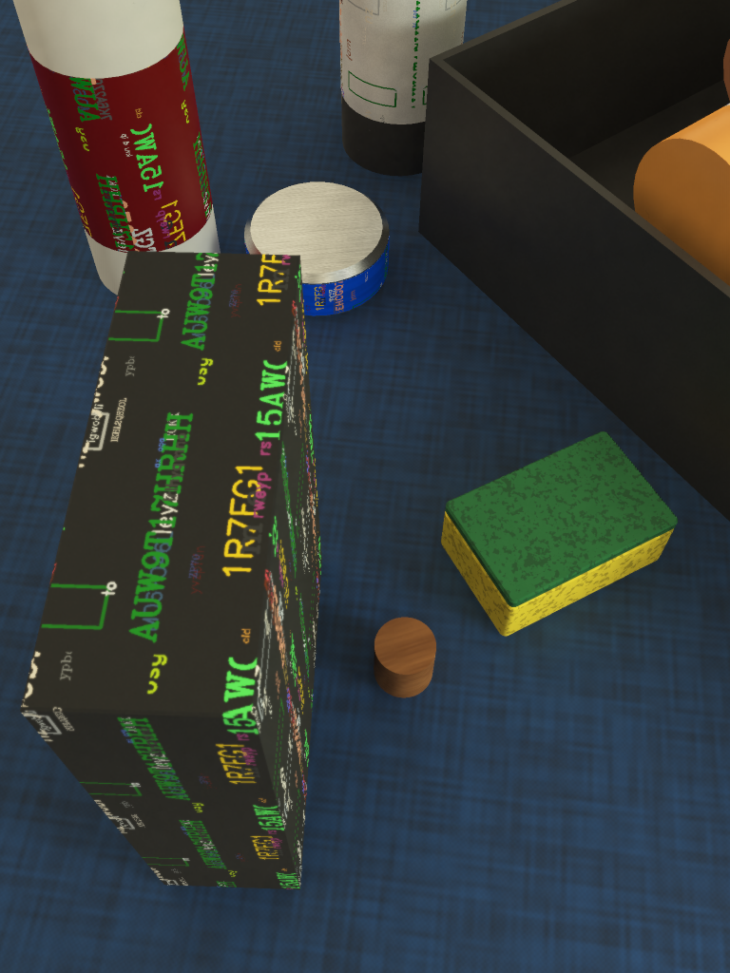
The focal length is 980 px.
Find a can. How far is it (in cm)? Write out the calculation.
Pixel: (325, 242)
Opposite edges: (277, 191), (373, 295)
Apparent span = √((373 - 277)² + (295 - 191)²) = 142 px
Real span ≈ 8.6 cm
Depth = focal length · real span / apparent span = 980 · 8.6 / 142 = 59.4 cm
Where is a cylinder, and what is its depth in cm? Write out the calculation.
Pixel: (404, 657)
Opposite edges: (402, 697), (407, 618)
Apparent span = √((407 - 402)² + (697 - 618)²) = 79 px
Real span ≈ 3.7 cm
Depth = focal length · real span / apparent span = 980 · 3.7 / 79 = 45.9 cm
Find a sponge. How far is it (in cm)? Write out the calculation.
Pixel: (555, 531)
Opposite edges: (463, 575), (649, 483)
Apparent span = √((649 - 463)² + (575 - 483)²) = 208 px
Real span ≈ 9.9 cm
Depth = focal length · real span / apparent span = 980 · 9.9 / 208 = 46.6 cm
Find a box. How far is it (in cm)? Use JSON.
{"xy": [192, 574], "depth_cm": 25.3}
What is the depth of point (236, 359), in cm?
29.3
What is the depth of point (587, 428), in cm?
53.4
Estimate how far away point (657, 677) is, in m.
0.456
